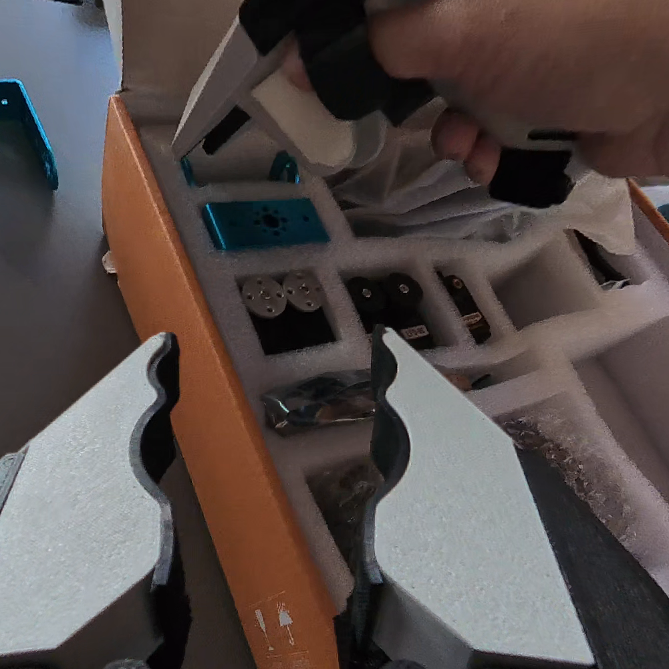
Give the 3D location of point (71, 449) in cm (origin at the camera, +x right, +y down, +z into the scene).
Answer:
(-4.6, 2.0, 8.7)

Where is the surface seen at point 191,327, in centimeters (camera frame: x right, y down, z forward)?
(-5.5, -0.1, 19.8)

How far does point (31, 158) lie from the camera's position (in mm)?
301

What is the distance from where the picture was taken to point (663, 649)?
64 millimetres

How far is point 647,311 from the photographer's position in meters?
0.35

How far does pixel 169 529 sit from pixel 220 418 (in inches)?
4.65

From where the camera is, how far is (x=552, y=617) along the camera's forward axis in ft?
0.22

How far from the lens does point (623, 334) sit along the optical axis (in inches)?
13.71

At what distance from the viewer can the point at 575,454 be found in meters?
0.26

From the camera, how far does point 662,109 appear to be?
15.0 centimetres

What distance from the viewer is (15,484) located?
0.08 m

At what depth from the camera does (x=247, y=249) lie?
9.28 inches

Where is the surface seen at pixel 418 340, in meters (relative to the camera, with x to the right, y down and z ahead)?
(0.038, 0.006, 0.270)

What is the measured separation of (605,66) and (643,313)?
0.24 m
